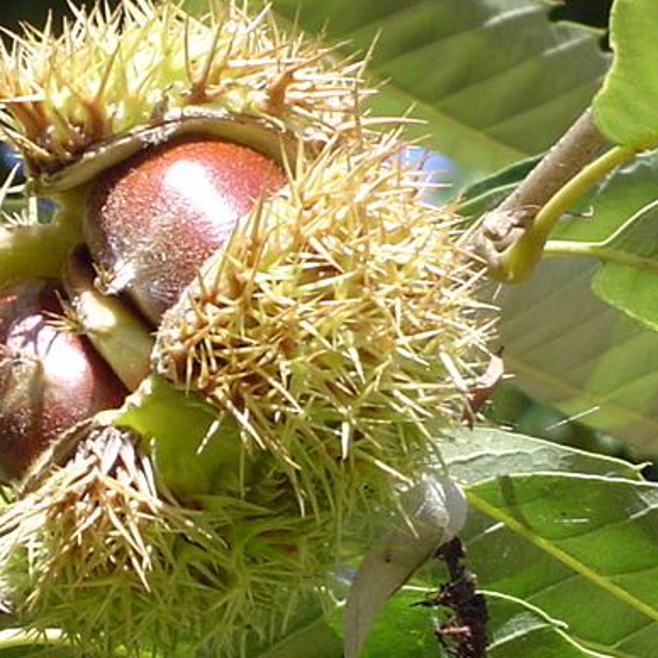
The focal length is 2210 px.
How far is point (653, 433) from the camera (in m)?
0.42
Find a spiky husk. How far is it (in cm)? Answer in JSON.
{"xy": [148, 73], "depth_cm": 32.5}
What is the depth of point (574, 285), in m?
0.40
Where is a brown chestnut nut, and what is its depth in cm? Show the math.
Pixel: (27, 373)
Endpoints: (22, 278), (29, 467)
Apparent span = √((29 - 22)² + (467 - 278)²) = 189 px
Real span ≈ 2.7 cm
Depth = focal length × real span / apparent span = 2210 × 2.7 / 189 = 31.6 cm
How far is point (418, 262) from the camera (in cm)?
30.1
